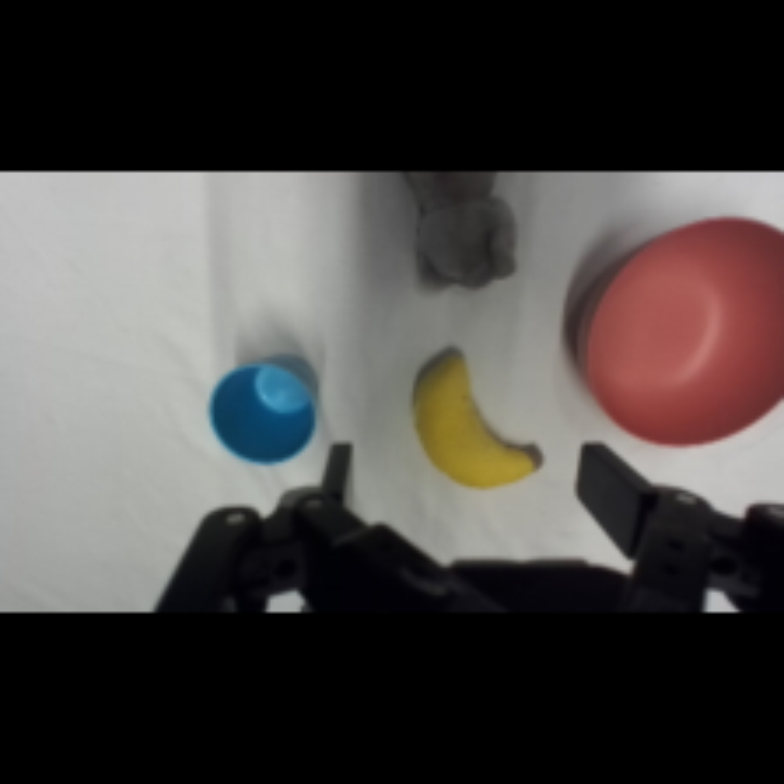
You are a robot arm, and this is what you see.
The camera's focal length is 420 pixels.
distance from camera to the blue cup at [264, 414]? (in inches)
15 inches
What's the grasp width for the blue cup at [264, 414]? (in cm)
9 centimetres
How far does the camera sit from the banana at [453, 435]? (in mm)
358 millimetres
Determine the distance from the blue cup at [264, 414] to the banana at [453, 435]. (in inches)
7 inches
